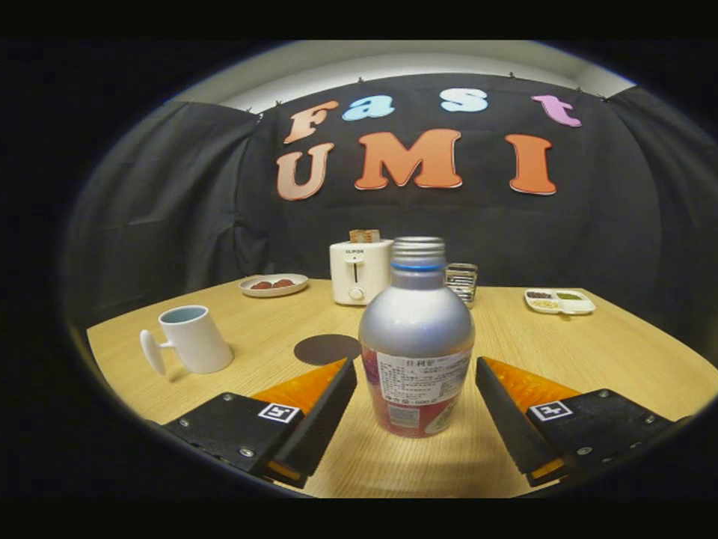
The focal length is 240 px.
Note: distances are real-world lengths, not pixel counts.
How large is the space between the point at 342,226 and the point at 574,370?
908 mm

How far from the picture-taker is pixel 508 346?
0.966ft

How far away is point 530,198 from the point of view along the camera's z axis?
0.664 meters

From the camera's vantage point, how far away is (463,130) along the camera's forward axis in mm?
705

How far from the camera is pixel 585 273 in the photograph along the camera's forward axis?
0.618 m

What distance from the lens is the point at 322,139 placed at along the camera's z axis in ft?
3.068

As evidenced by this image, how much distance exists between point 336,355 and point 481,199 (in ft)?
2.436

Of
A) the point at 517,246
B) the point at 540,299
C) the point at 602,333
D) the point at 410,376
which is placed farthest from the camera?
the point at 517,246

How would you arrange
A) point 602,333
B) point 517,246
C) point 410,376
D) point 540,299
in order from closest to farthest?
1. point 410,376
2. point 602,333
3. point 540,299
4. point 517,246

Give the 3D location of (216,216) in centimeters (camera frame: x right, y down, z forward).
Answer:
(-67.7, -27.9, 97.9)

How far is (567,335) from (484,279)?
520 mm

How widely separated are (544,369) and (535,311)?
0.240m

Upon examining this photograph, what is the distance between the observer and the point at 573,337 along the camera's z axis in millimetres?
274

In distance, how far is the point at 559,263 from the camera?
0.661 m

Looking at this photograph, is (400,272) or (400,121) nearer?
(400,272)

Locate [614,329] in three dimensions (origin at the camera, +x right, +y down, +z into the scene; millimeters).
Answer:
(471, 129, 254)

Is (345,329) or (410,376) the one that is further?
(345,329)

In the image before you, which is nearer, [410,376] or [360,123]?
[410,376]

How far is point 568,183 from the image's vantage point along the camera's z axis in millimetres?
585

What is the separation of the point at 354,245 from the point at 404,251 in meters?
0.404

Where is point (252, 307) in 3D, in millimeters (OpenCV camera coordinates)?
(-265, 100, 555)

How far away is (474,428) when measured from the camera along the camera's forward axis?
6.00 inches

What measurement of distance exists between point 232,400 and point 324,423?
0.044 meters
